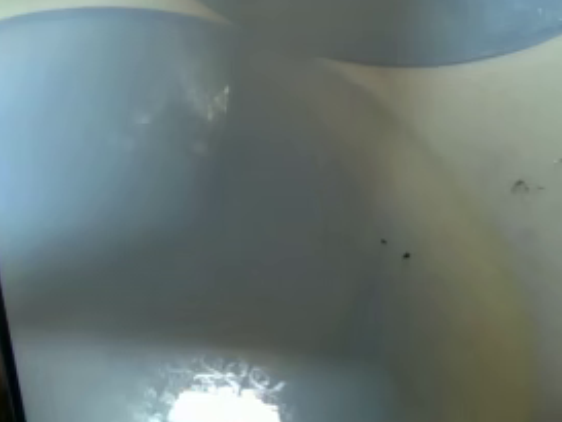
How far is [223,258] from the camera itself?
0.079 m

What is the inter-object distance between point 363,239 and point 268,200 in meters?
0.012

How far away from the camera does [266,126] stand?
7.3 centimetres

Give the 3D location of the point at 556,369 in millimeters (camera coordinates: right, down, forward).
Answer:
(34, 20, 82)

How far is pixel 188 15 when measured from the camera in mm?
70

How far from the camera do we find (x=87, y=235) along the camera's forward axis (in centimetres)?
7.9

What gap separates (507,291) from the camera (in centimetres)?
7.8

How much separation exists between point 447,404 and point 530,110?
38 mm

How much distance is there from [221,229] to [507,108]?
35 millimetres

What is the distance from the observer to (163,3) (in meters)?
0.070

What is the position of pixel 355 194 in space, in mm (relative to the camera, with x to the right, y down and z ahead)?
(8, -2, 75)

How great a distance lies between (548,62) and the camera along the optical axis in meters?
0.069

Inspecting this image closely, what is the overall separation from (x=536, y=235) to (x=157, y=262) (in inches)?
1.74

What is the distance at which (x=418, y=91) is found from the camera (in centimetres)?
7.1

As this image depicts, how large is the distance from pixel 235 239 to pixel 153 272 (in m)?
0.011

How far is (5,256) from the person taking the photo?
8.2 centimetres

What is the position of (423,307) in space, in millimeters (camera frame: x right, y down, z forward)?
(17, 12, 80)
